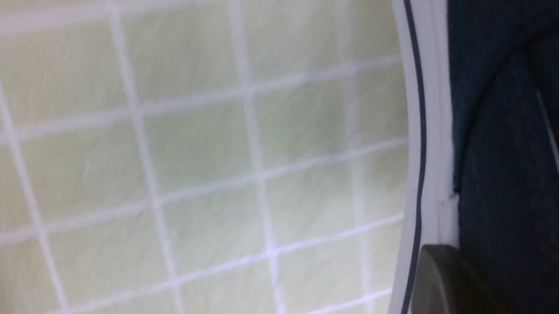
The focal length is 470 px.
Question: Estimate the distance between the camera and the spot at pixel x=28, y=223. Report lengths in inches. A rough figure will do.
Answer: The depth is 8 inches.

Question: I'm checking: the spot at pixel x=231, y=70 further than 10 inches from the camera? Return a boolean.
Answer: false

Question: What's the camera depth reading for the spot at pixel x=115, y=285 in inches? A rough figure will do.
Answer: It's about 8 inches away.

